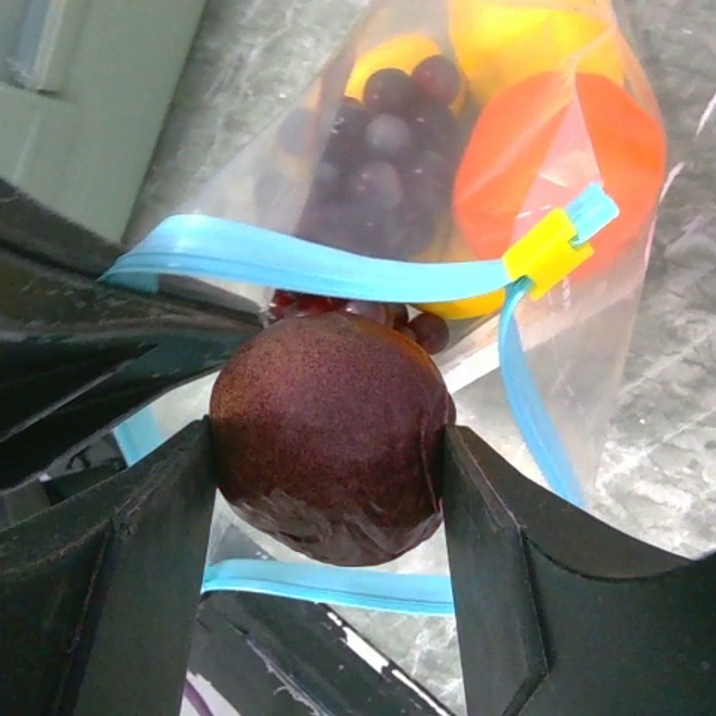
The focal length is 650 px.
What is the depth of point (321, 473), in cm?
13.0
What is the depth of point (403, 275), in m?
0.13
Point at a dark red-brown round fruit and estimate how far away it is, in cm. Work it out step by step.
Location: (331, 403)
Edges: (313, 556), (344, 314)
Apparent size = sqrt((344 - 313)^2 + (556 - 314)^2) = 244 px
Actual size ≈ 5.3 cm
Depth = focal length * actual size / apparent size = 650 * 5.3 / 244 = 14.1 cm
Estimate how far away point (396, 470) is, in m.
0.13
